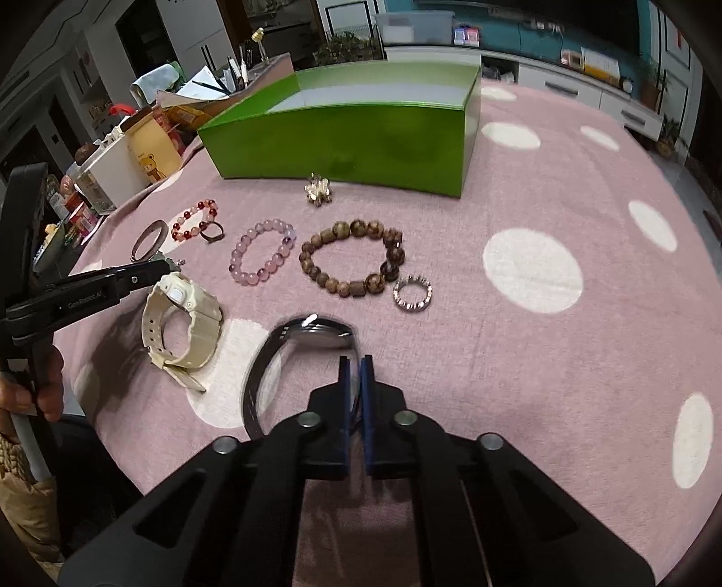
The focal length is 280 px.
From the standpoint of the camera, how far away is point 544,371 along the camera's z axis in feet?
0.373

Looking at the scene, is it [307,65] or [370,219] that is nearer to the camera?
[370,219]

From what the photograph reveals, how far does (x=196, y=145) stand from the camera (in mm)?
377

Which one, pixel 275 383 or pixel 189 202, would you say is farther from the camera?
pixel 189 202

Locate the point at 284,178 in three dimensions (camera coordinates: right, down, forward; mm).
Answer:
(-72, -115, 254)

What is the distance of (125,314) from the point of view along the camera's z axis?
19.5 centimetres

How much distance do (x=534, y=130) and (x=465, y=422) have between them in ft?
1.135

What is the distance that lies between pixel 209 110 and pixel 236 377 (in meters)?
0.525

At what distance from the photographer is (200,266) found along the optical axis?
20.5 cm

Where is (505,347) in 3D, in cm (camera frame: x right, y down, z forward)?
(7.6, 2.8, 12.6)

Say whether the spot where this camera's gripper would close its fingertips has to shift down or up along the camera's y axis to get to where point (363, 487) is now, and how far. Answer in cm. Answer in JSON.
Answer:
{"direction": "down", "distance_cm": 5.0}

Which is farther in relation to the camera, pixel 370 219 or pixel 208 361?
pixel 370 219

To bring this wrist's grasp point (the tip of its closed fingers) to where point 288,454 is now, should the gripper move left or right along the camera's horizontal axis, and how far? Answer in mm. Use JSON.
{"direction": "left", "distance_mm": 19}

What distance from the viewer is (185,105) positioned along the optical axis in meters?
0.353

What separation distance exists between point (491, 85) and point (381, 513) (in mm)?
614

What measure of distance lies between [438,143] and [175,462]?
263mm

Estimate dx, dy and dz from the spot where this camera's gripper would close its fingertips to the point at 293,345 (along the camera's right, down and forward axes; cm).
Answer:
(-3.7, -0.8, 2.1)

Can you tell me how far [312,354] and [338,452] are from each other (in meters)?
0.079

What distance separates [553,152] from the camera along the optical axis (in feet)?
0.719

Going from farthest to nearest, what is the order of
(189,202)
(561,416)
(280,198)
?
(189,202) → (280,198) → (561,416)

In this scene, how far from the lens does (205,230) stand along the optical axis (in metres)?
0.234

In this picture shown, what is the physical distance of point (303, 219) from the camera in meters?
0.210

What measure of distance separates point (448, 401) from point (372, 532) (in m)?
0.072

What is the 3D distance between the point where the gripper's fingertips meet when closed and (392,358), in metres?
0.019

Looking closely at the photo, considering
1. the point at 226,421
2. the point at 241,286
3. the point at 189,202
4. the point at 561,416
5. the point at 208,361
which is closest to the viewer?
the point at 561,416

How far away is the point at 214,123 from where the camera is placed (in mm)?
246

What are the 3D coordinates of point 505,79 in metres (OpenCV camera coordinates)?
(0.933, -1.342, 1.167)
